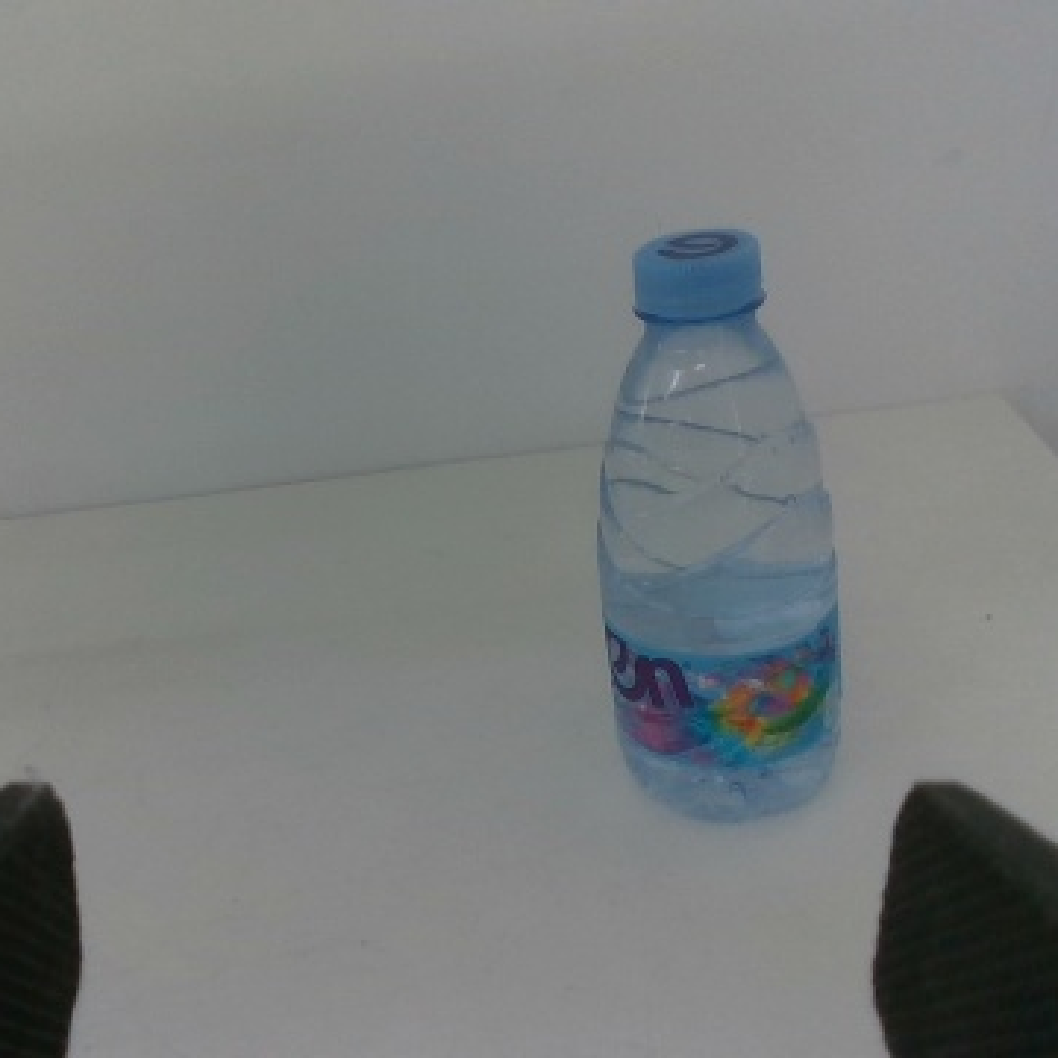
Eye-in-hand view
please estimate depth for the others located at <712, 559>
Report lengths in centimeters. Roughly is fine. 33
How long is the others located at <712, 559> in actual size? Report lengths in centimeters. Roughly is fine. 16
the others located at <712, 559> how wide
Report lengths in centimeters. Roughly is fine. 6
